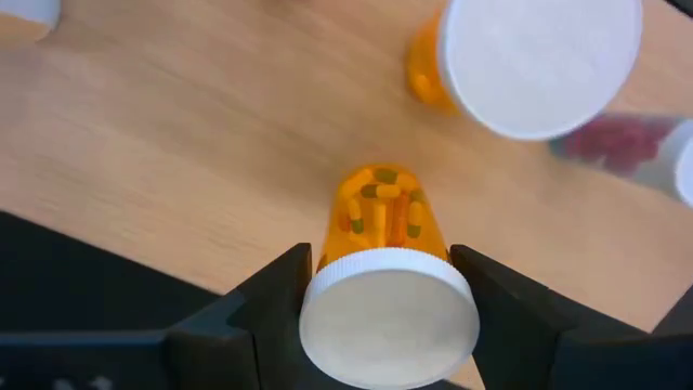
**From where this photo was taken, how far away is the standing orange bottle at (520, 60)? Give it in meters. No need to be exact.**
0.08 meters.

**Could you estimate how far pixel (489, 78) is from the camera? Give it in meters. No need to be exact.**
Roughly 0.08 meters.

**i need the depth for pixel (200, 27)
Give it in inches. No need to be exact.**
I'd say 5 inches.

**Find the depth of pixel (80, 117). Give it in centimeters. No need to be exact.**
Approximately 15 centimeters.

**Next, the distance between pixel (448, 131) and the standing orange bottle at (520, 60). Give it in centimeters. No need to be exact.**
Around 7 centimeters.

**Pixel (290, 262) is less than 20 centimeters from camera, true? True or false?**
True

